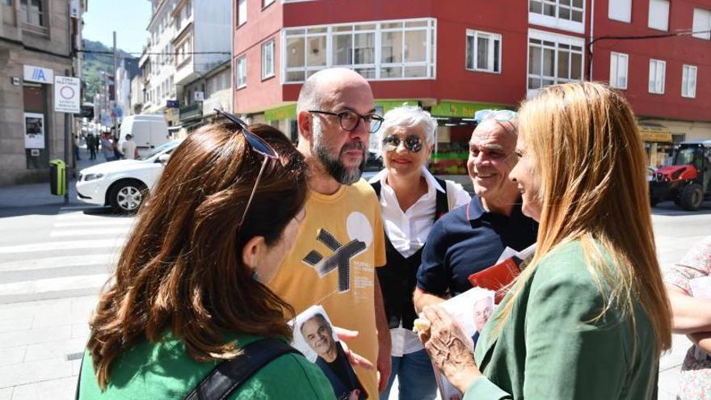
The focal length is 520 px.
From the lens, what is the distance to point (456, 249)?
2.44m

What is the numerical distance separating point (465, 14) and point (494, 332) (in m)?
20.7

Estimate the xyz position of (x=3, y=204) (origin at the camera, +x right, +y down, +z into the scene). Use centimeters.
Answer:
(-939, 11, 1384)

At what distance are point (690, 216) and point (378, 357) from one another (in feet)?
53.2

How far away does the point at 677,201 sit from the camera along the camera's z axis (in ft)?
56.9

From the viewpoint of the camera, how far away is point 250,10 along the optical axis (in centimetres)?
2528

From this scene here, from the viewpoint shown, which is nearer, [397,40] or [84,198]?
[84,198]

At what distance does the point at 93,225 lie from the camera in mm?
10945

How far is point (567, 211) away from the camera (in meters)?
1.30

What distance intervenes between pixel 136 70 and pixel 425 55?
64.0 metres

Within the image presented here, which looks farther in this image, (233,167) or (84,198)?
(84,198)

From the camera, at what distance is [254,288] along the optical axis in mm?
1132

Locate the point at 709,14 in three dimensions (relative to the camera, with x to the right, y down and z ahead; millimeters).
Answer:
(19024, -9978, 27859)

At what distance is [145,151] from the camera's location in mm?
25094

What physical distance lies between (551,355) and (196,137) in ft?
3.07

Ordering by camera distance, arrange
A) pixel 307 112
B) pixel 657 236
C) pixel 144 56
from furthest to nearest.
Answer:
1. pixel 144 56
2. pixel 657 236
3. pixel 307 112

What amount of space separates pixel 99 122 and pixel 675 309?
71.0 meters

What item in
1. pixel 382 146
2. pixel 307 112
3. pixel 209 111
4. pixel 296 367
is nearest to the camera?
pixel 296 367

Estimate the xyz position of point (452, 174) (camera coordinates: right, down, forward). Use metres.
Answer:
(3.97, -1.03, 21.36)

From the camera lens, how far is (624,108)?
134 cm

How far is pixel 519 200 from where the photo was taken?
8.14 ft

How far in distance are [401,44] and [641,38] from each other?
12641 mm
